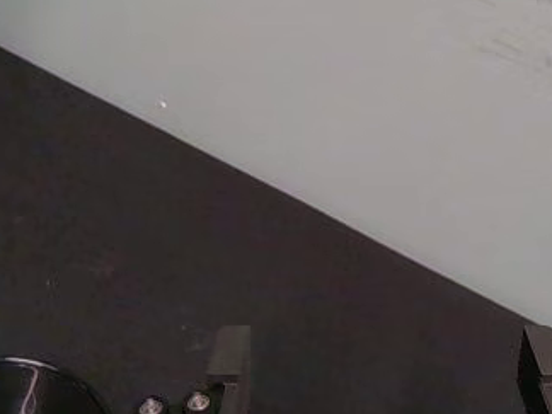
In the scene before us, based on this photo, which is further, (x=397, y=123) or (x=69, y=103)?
(x=69, y=103)

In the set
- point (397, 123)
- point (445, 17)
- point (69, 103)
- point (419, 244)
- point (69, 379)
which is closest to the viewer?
point (69, 379)

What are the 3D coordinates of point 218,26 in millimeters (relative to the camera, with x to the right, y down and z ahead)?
(-36, -115, 424)

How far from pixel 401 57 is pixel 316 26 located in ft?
0.181

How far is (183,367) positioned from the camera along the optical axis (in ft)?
1.017

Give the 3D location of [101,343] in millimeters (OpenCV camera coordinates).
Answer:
(-74, 58, 309)

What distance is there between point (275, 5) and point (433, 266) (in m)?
0.193

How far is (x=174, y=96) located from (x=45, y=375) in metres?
0.268

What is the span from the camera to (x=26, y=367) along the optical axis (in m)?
0.222

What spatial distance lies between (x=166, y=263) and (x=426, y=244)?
16.7 cm

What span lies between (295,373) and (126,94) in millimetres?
245

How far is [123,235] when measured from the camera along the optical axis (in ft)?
1.211

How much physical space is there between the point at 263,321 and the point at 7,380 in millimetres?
144

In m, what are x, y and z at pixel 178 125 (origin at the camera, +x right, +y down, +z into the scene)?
(-0.066, -0.057, 0.469)

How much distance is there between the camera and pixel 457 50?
36.8 cm

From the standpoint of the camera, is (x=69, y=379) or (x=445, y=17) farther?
(x=445, y=17)

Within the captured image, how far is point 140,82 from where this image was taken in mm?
467

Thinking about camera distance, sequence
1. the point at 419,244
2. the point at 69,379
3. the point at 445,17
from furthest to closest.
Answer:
the point at 419,244, the point at 445,17, the point at 69,379

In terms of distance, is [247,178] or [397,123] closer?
[397,123]

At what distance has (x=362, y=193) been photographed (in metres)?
0.431

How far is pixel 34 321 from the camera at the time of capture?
1.014ft

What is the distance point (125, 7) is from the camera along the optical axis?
0.447m

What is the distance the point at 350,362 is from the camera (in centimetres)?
33.9
